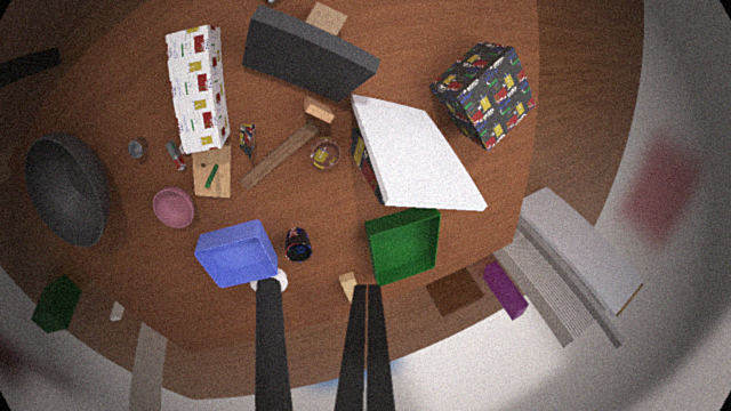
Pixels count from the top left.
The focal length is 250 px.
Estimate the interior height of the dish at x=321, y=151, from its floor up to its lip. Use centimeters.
1.5 cm
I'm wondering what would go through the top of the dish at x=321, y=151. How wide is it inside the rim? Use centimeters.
4.5 cm
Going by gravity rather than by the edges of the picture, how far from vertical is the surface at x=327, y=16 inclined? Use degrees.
90°
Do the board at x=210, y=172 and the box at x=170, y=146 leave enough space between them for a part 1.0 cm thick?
yes
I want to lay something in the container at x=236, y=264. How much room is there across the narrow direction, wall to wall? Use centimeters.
11.4 cm
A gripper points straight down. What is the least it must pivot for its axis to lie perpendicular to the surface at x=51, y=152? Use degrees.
51°
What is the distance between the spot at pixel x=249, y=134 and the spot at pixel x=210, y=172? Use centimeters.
8.8 cm
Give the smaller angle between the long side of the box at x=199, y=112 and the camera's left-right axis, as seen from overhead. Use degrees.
87°
